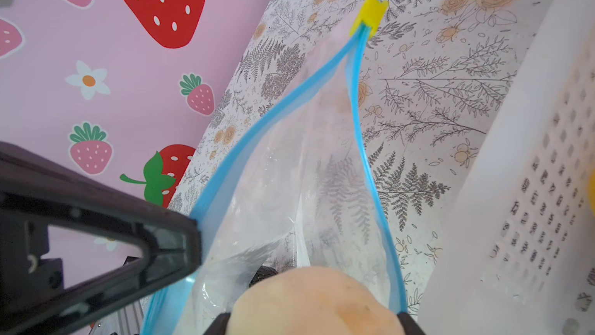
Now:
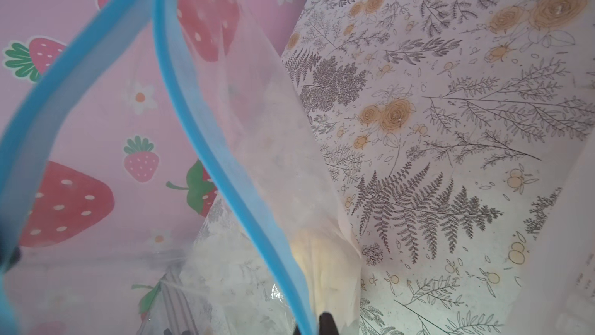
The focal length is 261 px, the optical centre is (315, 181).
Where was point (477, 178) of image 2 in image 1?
[426, 155]
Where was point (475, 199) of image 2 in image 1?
[424, 175]
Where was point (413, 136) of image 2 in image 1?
[369, 117]
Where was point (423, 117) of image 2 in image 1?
[378, 99]
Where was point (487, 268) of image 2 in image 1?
[434, 243]
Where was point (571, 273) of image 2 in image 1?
[494, 221]
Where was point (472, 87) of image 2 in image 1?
[424, 67]
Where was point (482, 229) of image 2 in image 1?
[430, 205]
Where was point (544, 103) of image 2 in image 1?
[489, 79]
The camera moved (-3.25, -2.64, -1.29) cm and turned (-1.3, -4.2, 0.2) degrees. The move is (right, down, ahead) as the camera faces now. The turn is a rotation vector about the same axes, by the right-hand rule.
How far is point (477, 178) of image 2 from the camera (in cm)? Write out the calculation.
Match in image 1: (426, 155)
Lens distortion: small
Corrected for the turn = (426, 155) rotated by (1.3, 4.2, -0.2) degrees = (450, 148)
Disparity in y = 148 - 178 = -30 px
Pixels from centre = 148 - 181 = -33 px
Depth = (focal length * move down - pixels from centre * move ahead) / disparity = (261 * (-2.64) - (-33) * (-1.29)) / (-30) = (-689.04 - 42.57) / (-30) = -731.61 / (-30) = 24.4 cm
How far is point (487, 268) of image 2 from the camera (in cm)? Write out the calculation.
Match in image 1: (434, 243)
Lens distortion: small
Corrected for the turn = (434, 243) rotated by (1.3, 4.2, -0.2) degrees = (457, 239)
Disparity in x = 457 - 487 = -30 px
Pixels from centre = 457 - 315 = 142 px
Depth = (focal length * move right - pixels from centre * move ahead) / disparity = (261 * (-3.25) - 142 * (-1.29)) / (-30) = (-848.25 - (-183.18)) / (-30) = -665.07 / (-30) = 22.2 cm
